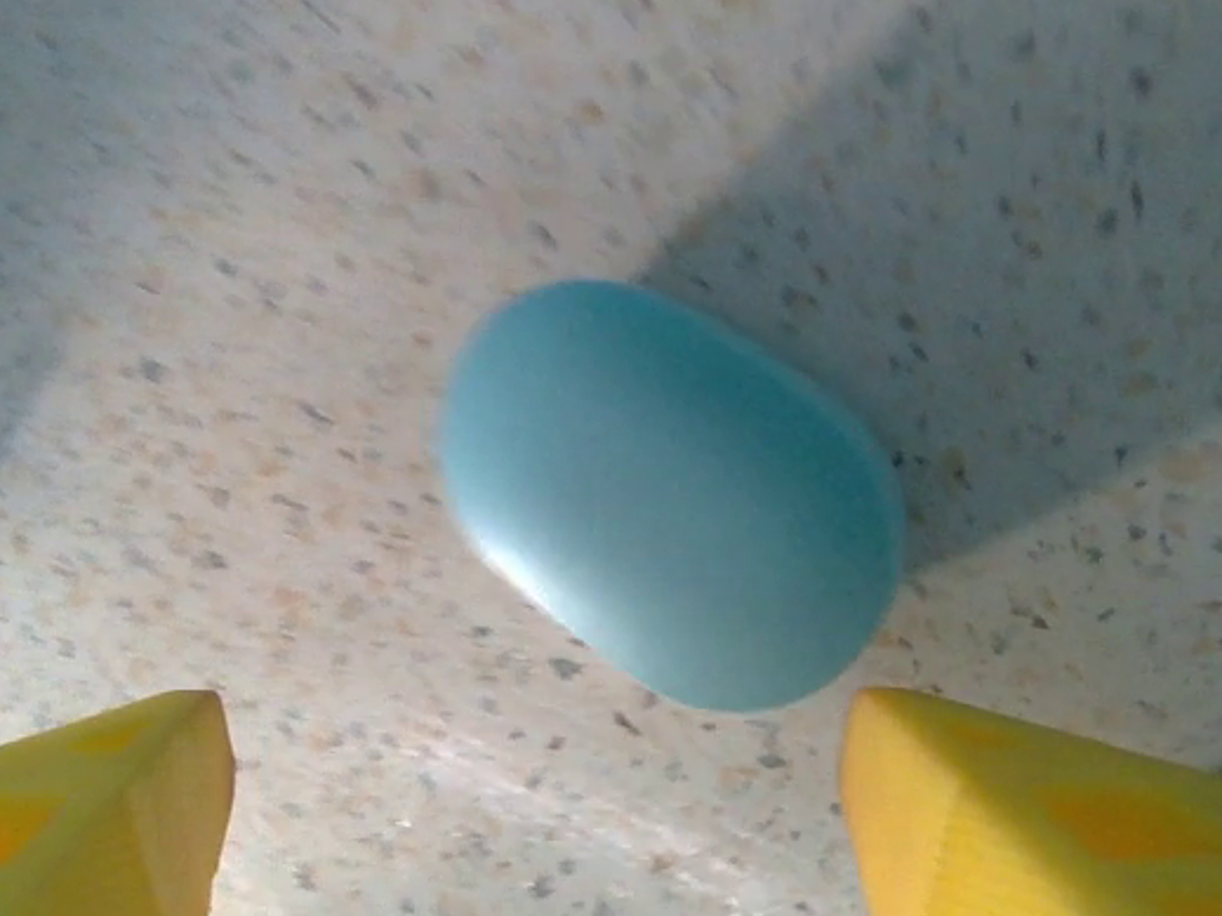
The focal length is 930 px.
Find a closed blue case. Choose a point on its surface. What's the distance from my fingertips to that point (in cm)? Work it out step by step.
Where the fingertips would meet: at (535, 740), depth ≈ 9.3 cm
Closed blue case: at (672, 495), depth ≈ 10.4 cm
Ahead = object depth - fingertip depth = 10.4 - 9.3 = 1.1 cm
Right of the fingertips ≈ 1.6 cm
Down from the fingertips ≈ -2.4 cm
Total distance = √(ahead² + right² + down²) = √(1.1² + 1.6² + (-2.4)²) = 3.1 cm
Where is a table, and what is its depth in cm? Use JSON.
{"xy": [236, 177], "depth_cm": 16.7}
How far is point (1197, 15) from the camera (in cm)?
10.5
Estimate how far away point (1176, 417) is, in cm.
10.6
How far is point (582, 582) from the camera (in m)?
0.110
